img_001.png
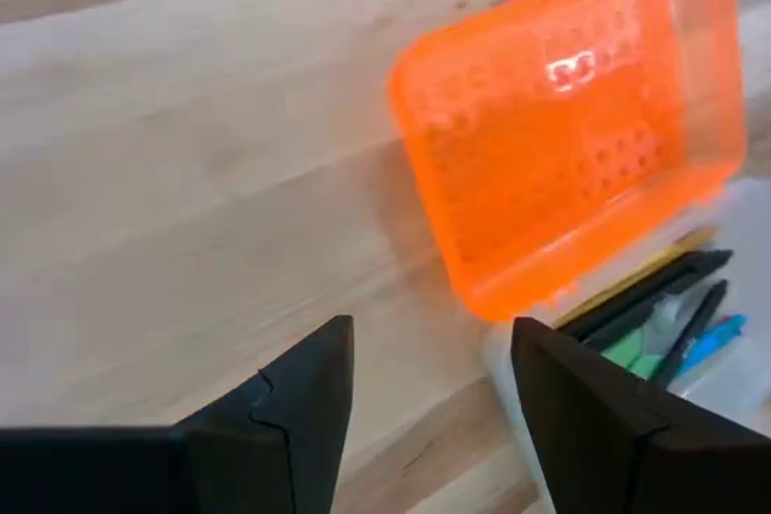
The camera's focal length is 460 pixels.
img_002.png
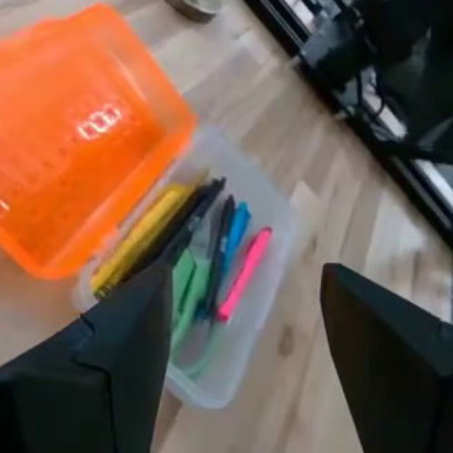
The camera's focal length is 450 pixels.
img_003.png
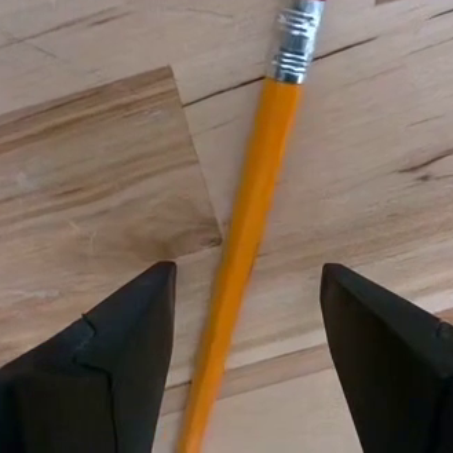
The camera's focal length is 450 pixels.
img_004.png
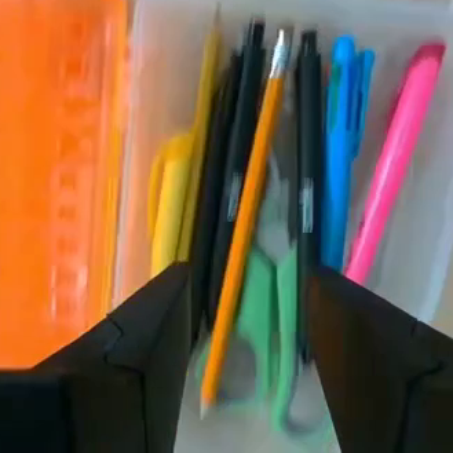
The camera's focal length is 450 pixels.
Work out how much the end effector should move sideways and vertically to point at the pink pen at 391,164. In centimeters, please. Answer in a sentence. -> Jog 6.3 centimetres right and 1.0 centimetres up.
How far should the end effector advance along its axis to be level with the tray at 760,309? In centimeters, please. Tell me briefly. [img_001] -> About 21.4 centimetres, forward only.
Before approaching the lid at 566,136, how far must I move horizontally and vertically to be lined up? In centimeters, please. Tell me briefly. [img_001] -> Roughly 8.4 centimetres right and 3.3 centimetres up.
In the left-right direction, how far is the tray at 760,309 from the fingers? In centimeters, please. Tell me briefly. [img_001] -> 26.0 centimetres right to line up with the tray at 760,309.
